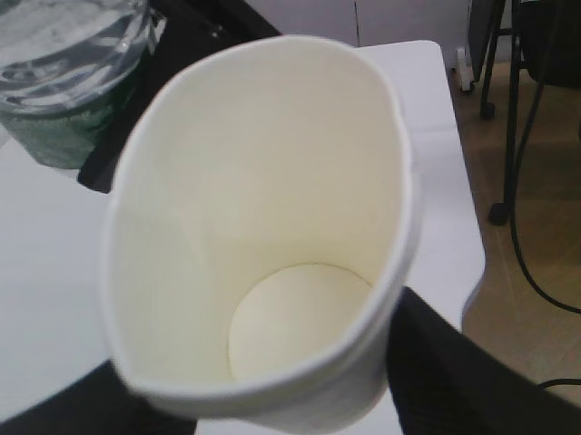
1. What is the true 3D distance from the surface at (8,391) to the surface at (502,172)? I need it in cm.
165.6
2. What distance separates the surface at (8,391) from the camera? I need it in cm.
31.6
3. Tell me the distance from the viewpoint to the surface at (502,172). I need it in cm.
163.7
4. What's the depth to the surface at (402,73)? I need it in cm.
56.0
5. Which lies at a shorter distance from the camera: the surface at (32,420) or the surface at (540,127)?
surface at (32,420)
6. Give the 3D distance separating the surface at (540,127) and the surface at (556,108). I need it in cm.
15.6
